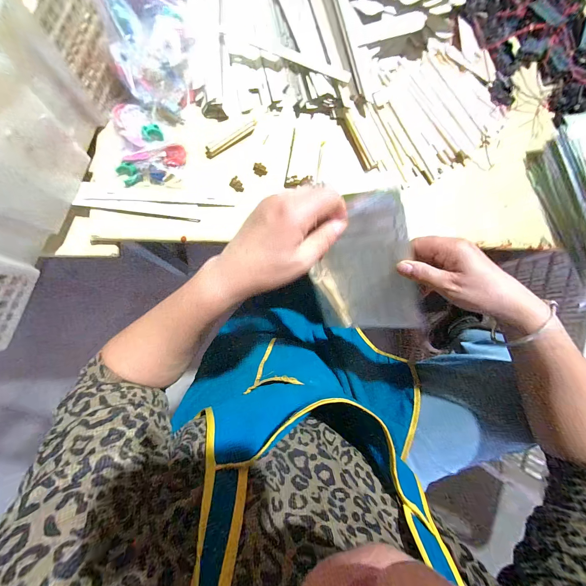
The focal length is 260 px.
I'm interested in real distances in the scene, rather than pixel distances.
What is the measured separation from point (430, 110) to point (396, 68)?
3.29 inches

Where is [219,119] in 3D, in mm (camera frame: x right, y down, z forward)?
(-110, -260, 388)

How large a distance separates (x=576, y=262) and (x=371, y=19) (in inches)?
19.15

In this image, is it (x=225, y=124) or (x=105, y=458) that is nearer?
(x=105, y=458)

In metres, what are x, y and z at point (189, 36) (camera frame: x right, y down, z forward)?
(-0.146, -0.359, 0.364)

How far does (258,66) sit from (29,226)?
0.38 metres

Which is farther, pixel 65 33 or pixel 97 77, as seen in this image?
pixel 97 77

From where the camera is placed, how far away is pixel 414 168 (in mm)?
400

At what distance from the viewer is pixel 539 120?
432 millimetres

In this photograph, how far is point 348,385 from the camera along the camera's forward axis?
18.75 inches

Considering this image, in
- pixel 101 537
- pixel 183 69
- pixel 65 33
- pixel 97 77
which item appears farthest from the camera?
pixel 183 69

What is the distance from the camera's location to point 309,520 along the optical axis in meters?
0.19

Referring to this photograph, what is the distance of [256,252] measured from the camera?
222 millimetres

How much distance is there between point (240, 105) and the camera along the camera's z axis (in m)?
0.39

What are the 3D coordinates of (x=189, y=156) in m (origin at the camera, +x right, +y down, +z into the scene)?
(-0.148, -0.197, 0.373)

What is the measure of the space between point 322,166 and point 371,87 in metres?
0.14

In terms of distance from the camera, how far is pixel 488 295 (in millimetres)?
272

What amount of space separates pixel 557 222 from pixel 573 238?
0.102ft

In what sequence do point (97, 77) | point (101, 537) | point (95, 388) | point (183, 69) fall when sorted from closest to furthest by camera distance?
point (101, 537) → point (95, 388) → point (97, 77) → point (183, 69)

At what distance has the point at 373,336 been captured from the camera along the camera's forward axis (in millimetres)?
845

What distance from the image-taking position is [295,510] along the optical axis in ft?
0.66

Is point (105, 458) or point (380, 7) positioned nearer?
point (105, 458)

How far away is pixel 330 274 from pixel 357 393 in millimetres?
236
